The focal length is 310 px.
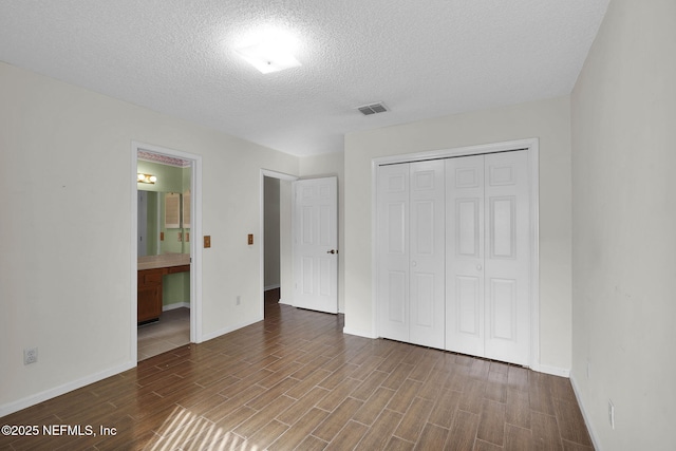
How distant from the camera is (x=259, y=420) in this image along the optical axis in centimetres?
221

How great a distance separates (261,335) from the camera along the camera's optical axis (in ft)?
13.0

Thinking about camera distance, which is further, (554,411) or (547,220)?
(547,220)

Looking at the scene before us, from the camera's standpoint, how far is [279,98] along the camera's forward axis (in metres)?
2.95

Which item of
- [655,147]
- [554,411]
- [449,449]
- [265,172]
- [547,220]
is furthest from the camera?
[265,172]

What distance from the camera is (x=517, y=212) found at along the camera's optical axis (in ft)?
10.0

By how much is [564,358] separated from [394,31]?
10.2 feet

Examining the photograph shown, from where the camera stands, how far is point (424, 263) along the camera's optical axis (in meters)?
3.54

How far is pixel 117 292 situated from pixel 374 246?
107 inches

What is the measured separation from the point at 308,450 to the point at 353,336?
6.68 ft

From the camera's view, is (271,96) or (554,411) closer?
(554,411)

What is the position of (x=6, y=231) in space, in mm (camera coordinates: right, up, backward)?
(-2458, -47, -2299)

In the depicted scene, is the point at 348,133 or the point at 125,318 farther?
the point at 348,133

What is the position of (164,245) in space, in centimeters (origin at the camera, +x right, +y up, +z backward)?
(-296, -34, -528)

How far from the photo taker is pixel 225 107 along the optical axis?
10.4 ft

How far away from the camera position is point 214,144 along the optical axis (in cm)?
391

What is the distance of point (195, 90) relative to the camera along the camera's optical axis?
278 centimetres

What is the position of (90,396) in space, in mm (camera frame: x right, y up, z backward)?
(-2023, -1397, -2529)

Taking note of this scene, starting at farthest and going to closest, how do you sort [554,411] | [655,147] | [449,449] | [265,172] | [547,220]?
[265,172]
[547,220]
[554,411]
[449,449]
[655,147]

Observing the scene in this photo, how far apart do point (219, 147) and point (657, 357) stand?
13.7 ft

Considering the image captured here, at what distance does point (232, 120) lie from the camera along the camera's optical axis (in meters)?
3.58

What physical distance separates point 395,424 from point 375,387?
1.66ft

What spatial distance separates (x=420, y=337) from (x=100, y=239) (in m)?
3.42
